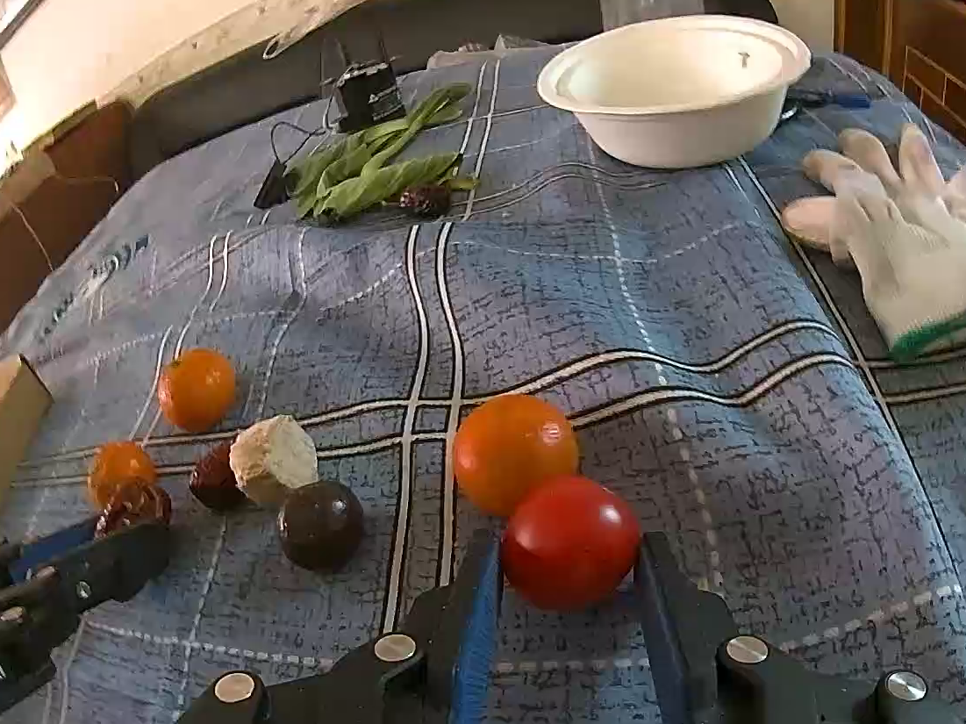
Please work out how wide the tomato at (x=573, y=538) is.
2.7 centimeters
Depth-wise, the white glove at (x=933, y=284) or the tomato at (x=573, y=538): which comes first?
the tomato
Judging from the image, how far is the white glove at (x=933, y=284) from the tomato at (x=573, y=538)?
15.1 centimeters
